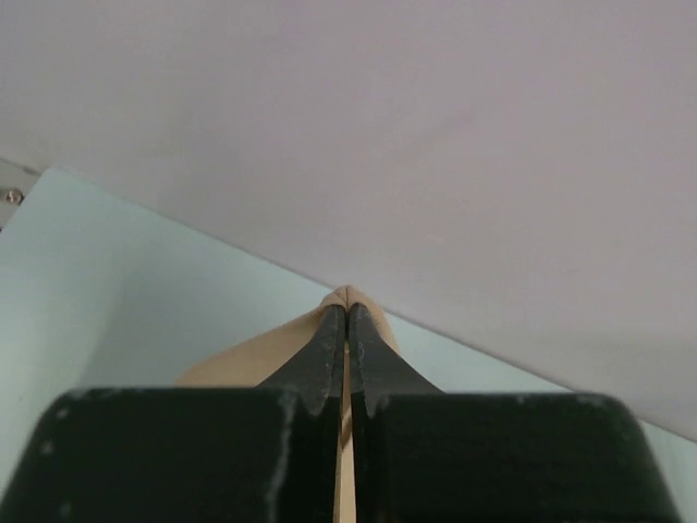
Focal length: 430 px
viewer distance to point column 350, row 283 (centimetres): 39.2
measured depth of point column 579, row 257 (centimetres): 28.8
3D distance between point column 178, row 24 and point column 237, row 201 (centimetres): 13.3
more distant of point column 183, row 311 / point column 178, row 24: point column 183, row 311
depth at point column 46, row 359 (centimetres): 28.0
